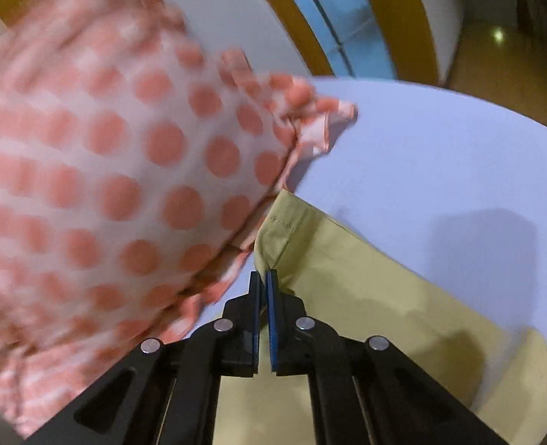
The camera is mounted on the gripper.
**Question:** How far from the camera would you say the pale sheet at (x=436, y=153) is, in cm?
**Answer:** 12.9

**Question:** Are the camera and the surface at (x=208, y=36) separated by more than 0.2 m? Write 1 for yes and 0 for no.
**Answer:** 1

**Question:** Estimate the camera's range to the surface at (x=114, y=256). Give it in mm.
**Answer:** 117

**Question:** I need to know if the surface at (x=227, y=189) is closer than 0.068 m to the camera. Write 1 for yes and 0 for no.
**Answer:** 0

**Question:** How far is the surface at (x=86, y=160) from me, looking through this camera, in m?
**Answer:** 0.099

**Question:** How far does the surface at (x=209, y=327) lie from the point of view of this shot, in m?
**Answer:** 0.075

